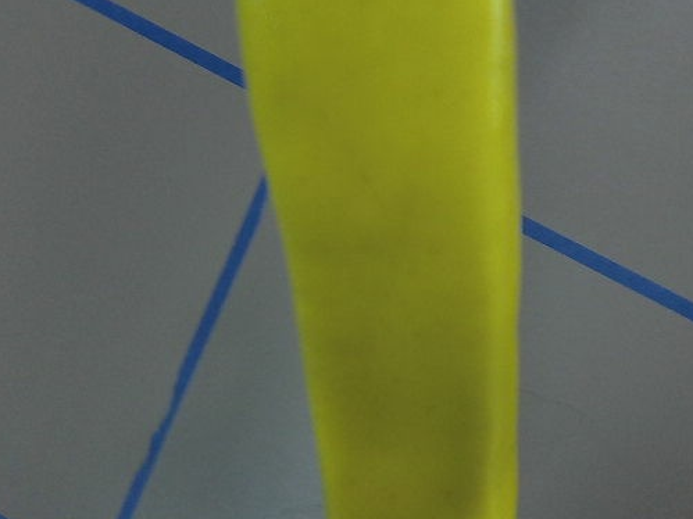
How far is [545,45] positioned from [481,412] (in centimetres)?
29.7

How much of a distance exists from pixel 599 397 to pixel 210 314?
0.258 m

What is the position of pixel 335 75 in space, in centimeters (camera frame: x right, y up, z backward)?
(-0.2, 2.9, -10.2)

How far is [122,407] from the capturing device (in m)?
0.469

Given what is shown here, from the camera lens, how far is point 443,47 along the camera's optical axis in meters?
0.113

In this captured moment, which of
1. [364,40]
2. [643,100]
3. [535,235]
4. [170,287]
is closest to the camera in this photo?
[364,40]

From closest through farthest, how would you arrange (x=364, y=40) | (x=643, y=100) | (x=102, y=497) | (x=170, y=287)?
1. (x=364, y=40)
2. (x=643, y=100)
3. (x=170, y=287)
4. (x=102, y=497)

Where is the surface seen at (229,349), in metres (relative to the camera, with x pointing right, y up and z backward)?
(-0.079, -0.061, -0.441)

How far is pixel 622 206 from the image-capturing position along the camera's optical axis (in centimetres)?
36.8

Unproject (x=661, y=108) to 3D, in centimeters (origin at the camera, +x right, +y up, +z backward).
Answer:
(17.6, 8.4, -35.0)

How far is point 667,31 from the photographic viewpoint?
0.340m

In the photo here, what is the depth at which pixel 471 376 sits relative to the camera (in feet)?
0.362

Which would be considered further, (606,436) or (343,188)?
(606,436)

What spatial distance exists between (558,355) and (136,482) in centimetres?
31.8

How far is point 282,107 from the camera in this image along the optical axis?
106 mm

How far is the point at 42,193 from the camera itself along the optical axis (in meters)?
0.438

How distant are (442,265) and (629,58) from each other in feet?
0.983

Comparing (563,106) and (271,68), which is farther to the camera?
(563,106)

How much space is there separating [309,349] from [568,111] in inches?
11.78

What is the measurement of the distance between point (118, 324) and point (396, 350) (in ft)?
1.275

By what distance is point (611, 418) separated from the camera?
402 millimetres

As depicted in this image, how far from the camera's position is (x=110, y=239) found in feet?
1.434

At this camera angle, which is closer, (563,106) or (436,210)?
(436,210)
